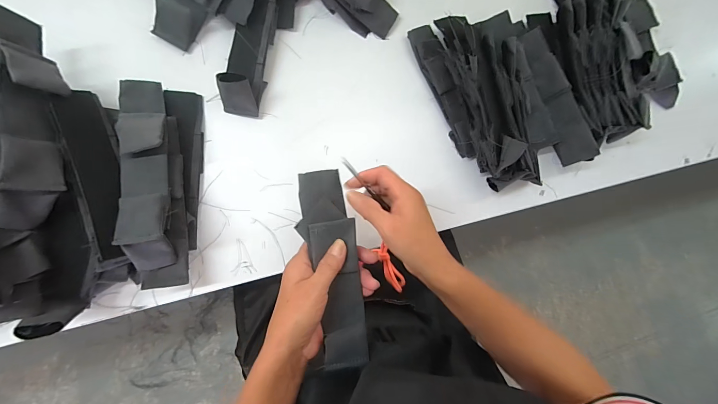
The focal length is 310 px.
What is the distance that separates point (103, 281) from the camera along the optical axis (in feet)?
1.138

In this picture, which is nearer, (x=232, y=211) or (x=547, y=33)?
(x=232, y=211)

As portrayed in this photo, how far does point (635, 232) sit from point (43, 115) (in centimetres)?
192.2

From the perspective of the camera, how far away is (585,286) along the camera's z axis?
51.75 inches

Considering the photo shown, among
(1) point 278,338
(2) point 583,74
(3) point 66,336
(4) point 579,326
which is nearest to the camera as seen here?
(1) point 278,338

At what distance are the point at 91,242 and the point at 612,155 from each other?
0.712m

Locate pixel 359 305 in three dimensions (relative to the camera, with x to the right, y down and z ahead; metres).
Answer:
(0.000, 0.103, 0.311)

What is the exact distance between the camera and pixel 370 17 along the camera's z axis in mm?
430

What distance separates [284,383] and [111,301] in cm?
26.5

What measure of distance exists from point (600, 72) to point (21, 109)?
0.682 meters

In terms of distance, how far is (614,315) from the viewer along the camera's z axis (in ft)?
4.321

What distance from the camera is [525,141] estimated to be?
411 mm

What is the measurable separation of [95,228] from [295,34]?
0.336m

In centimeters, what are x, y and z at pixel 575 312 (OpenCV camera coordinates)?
(92.2, 47.2, 133.1)

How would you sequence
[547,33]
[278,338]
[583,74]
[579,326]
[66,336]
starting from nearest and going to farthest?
[278,338] → [583,74] → [547,33] → [66,336] → [579,326]

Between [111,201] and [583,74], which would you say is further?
[583,74]

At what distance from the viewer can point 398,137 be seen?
450 millimetres

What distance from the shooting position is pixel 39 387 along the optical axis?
1.081m

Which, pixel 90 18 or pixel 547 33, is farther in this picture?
pixel 547 33

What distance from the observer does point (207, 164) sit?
40.5 cm

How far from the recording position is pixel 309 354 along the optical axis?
0.282 m

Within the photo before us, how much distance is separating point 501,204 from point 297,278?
33.3cm

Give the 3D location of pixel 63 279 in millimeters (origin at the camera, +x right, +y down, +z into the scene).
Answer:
(-303, 79, 320)
